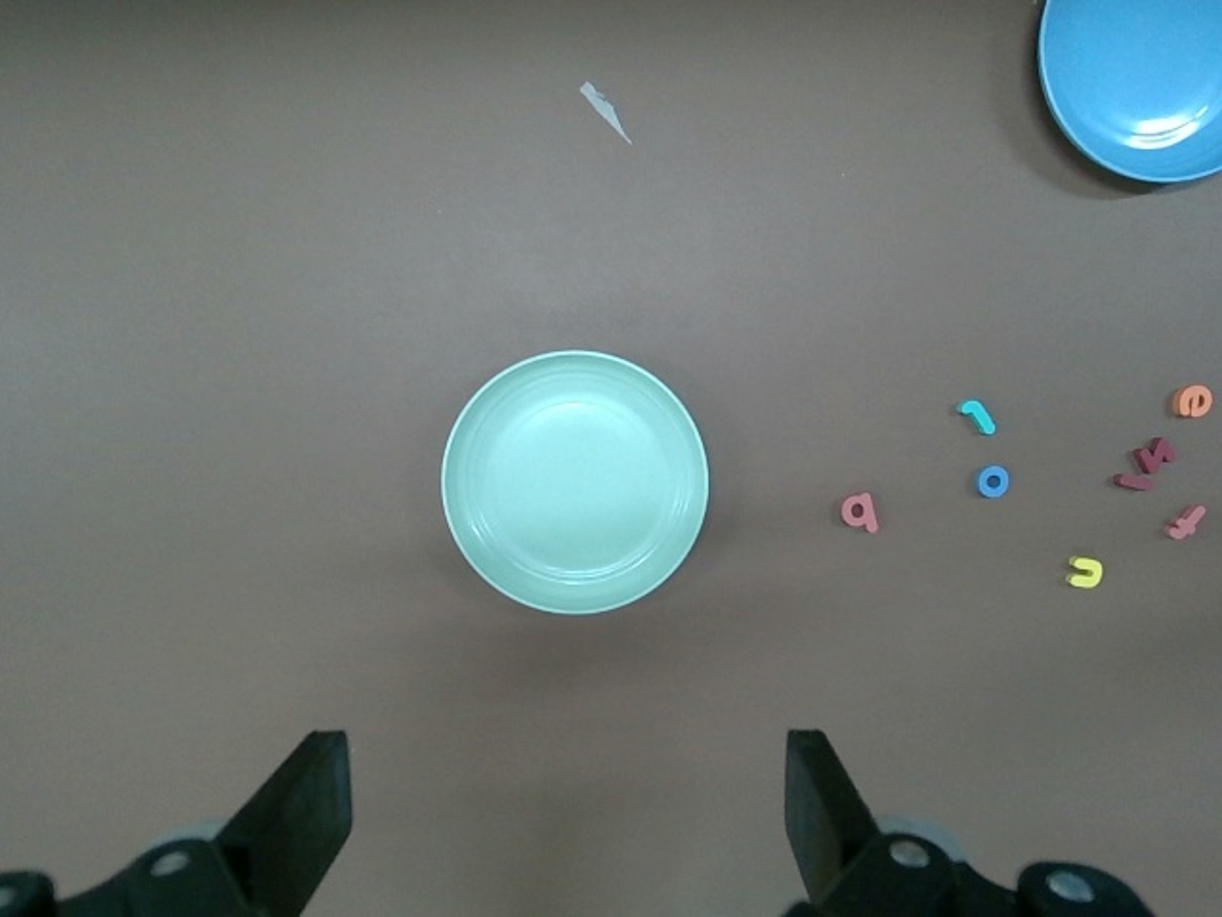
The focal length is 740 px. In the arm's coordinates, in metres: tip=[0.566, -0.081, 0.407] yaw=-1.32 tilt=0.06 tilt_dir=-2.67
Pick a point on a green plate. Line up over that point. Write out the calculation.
Green plate: at (575, 469)
Spot straight below the gripper: (596, 469)
Offset right in the image ≈ -0.016 m
Offset up in the image ≈ 0.000 m
Image right, in the arm's axes = (cos(yaw), sin(yaw)) = (cos(-1.32), sin(-1.32)) = (0.248, -0.969)
Image up, in the arm's axes = (-sin(yaw), cos(yaw)) = (0.969, 0.248)
Move = offset right * image right + offset up * image up = -0.016 * (0.248, -0.969) + 0.000 * (0.969, 0.248) = (-0.004, 0.016) m
New position = tip + move = (0.566, -0.081) + (-0.004, 0.016) = (0.562, -0.065) m
Distance to move = sqrt((-0.004)^2 + 0.016^2) = 0.016 m
Lined up before the move (within 0.02 m)? 0.016 < 0.02, so yes
